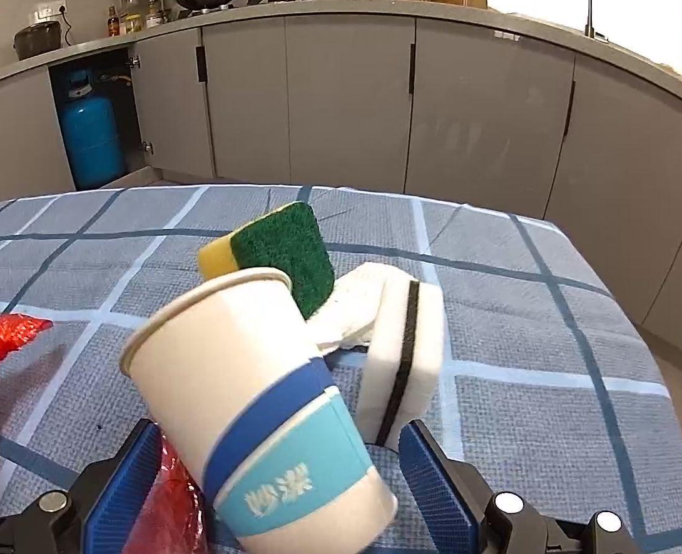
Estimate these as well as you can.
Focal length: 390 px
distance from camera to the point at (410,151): 109.1 centimeters.
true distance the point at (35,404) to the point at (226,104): 140.2 centimeters.
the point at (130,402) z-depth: 16.4 centimeters.
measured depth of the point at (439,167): 107.3 centimeters.
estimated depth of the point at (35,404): 15.1 centimeters.
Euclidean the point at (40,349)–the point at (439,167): 107.1 centimeters.
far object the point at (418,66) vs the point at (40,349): The point at (418,66).
